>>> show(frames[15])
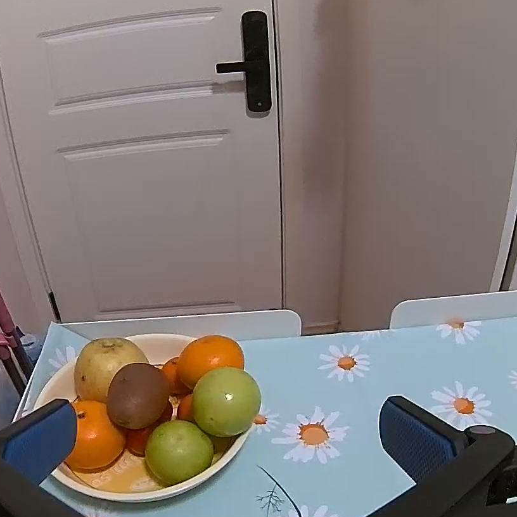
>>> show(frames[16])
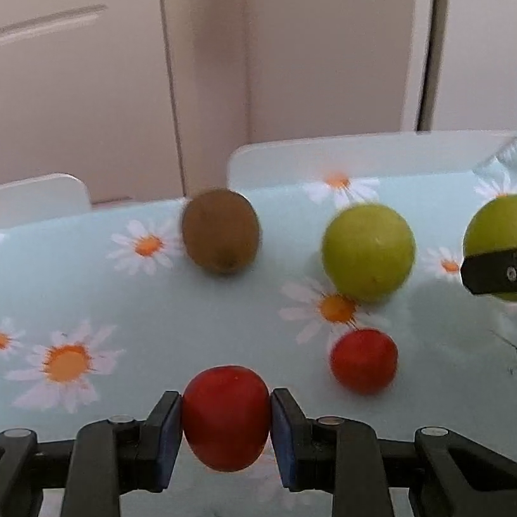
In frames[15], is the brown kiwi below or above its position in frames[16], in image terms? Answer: Below.
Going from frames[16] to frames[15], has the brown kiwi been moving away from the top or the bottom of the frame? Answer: The top.
